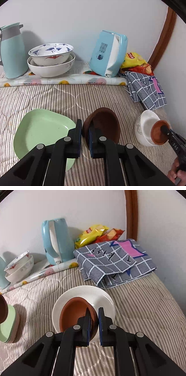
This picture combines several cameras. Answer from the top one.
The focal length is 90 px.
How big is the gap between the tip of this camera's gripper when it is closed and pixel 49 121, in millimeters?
119

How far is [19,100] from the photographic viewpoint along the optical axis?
0.218m

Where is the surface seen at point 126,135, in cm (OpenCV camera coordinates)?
(10.8, 13.0, 23.9)

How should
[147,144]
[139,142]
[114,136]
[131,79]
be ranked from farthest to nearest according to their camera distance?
[131,79], [139,142], [147,144], [114,136]

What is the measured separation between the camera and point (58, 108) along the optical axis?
0.801ft

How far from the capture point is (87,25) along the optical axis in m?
0.330

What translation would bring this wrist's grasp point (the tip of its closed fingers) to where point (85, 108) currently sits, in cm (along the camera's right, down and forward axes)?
(-1.0, 0.3, 14.3)

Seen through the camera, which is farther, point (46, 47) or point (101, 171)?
point (46, 47)

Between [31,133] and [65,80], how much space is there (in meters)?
0.209

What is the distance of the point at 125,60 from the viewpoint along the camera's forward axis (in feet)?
1.393

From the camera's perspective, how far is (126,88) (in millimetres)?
392

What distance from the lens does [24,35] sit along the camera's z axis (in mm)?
254

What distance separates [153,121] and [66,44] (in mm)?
470

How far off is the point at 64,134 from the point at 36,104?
5.16 inches

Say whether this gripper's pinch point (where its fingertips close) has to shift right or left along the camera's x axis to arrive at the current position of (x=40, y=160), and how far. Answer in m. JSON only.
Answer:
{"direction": "left", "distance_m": 0.024}

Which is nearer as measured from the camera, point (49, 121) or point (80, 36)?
point (49, 121)

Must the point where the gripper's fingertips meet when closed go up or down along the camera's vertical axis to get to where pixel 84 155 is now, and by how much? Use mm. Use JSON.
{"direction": "down", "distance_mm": 108}

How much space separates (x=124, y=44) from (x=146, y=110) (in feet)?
0.751

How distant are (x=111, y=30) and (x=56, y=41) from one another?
286 millimetres

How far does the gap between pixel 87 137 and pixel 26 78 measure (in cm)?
32.0

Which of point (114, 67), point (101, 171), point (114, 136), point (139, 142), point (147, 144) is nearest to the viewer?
point (114, 136)

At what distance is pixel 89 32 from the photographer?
0.360 metres

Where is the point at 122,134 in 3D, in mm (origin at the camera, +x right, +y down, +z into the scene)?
(94, 124, 240)

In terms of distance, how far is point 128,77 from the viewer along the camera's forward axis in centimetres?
35.9

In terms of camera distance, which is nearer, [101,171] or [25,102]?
[101,171]

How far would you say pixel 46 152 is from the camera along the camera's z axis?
5.5cm

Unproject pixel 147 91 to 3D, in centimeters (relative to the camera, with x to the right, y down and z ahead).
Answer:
(26.0, -1.1, 36.1)
